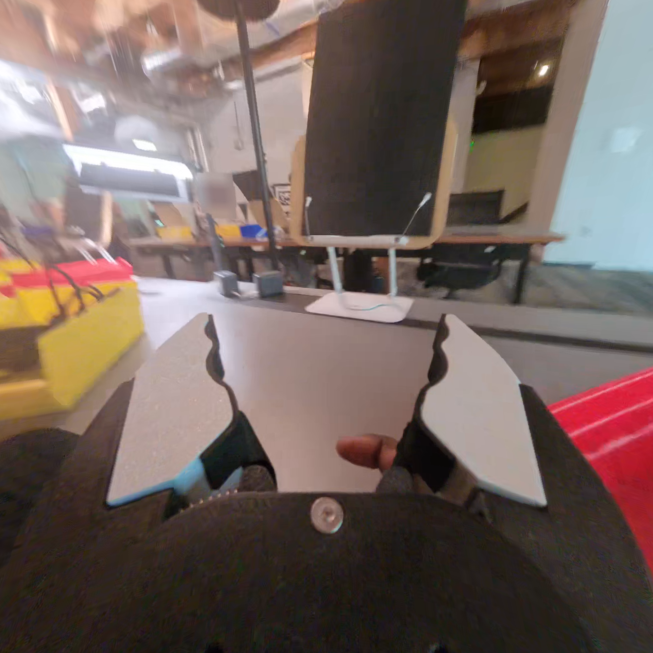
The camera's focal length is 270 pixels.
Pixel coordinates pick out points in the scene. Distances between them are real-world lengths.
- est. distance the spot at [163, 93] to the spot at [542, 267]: 6.3 m
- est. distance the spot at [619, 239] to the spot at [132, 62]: 7.2 m
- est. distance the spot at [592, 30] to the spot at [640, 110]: 1.1 m
